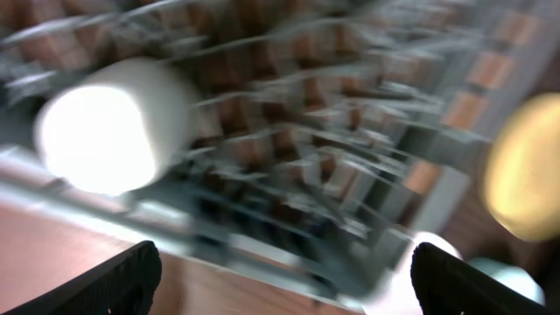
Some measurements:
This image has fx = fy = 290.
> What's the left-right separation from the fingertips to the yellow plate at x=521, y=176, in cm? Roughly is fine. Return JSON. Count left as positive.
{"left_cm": -33}
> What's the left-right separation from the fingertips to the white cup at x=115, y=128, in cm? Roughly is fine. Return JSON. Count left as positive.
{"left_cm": 8}
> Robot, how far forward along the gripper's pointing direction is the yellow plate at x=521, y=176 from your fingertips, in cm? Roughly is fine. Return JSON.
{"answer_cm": 26}
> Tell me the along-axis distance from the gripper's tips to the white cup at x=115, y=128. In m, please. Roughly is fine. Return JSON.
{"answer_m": 0.06}
